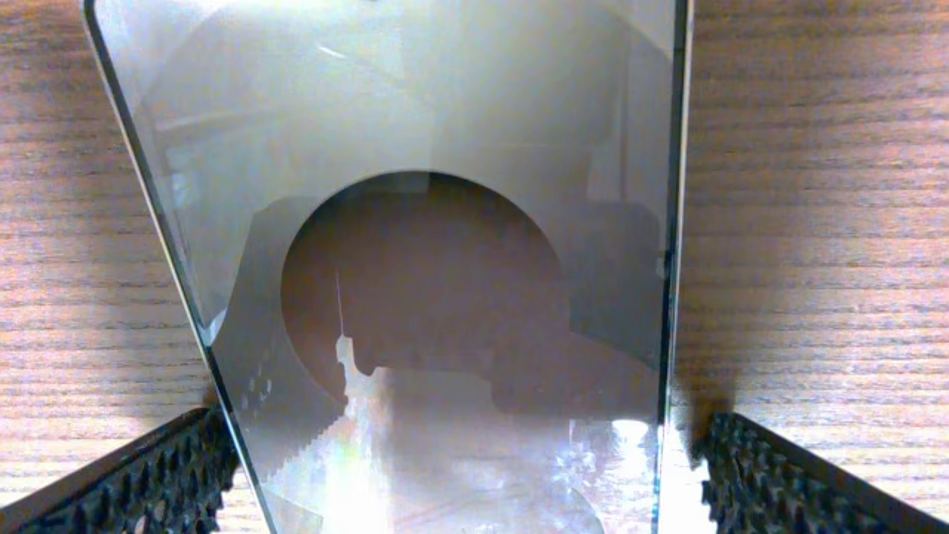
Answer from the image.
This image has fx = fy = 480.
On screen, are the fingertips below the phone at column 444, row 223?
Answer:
yes
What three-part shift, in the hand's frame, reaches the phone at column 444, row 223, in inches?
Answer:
0.2 inches to the left / 1.8 inches up / 0.1 inches back
